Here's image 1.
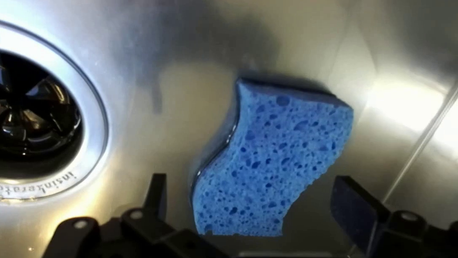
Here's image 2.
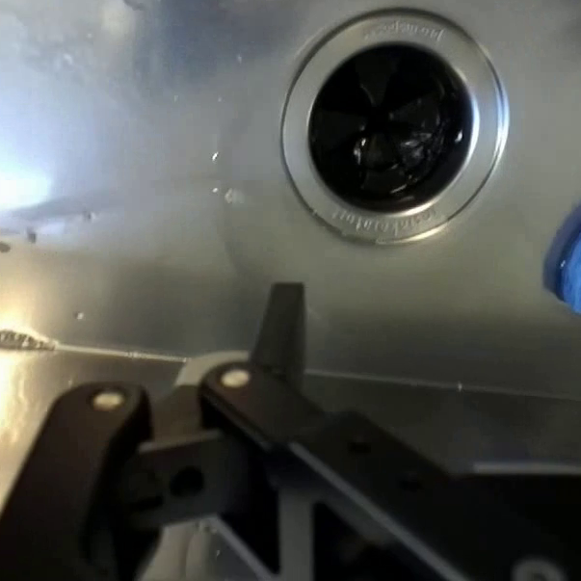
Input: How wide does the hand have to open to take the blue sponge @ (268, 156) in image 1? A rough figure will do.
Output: Approximately 67 mm.
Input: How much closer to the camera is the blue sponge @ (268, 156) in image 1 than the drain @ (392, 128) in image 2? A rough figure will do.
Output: 205 mm.
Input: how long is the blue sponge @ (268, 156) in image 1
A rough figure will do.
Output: Approximately 113 mm.
